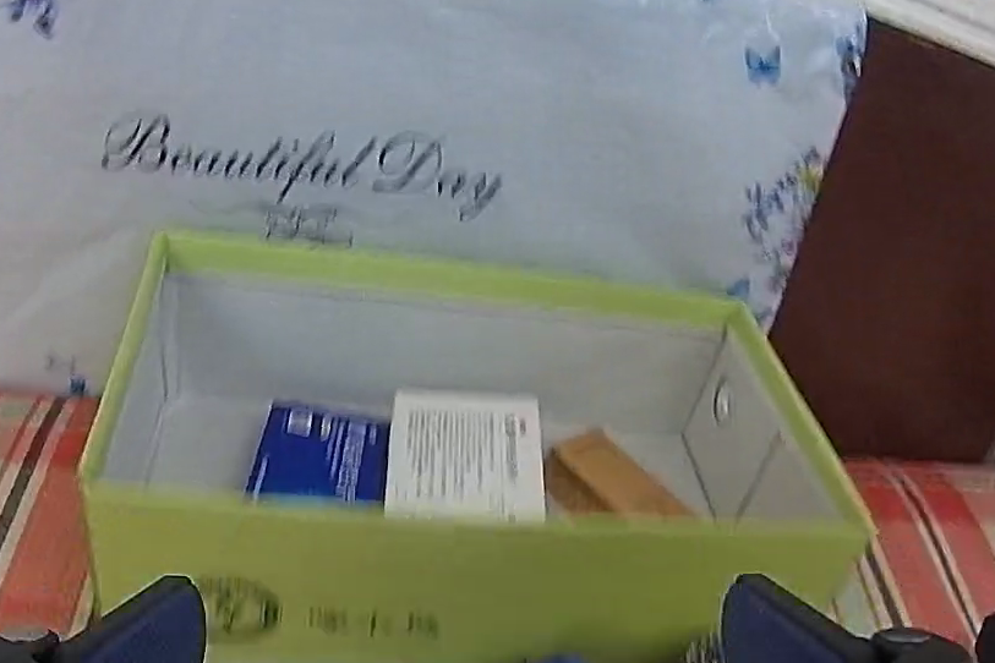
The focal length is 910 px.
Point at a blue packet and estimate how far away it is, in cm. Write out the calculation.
Location: (313, 455)
Edges: (257, 449), (387, 462)
Span in the image = sqrt((387 - 257)^2 + (462 - 449)^2) = 131 px
Physical span: about 5.8 cm
Depth = focal length * physical span / span in the image = 910 * 5.8 / 131 = 40.3 cm
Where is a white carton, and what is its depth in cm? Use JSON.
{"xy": [468, 455], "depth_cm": 39.4}
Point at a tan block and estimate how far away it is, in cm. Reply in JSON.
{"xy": [617, 477], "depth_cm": 40.9}
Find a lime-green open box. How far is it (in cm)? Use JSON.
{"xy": [474, 577], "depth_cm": 29.9}
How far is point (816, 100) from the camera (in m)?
0.39
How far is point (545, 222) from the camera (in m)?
0.41
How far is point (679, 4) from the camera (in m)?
0.36
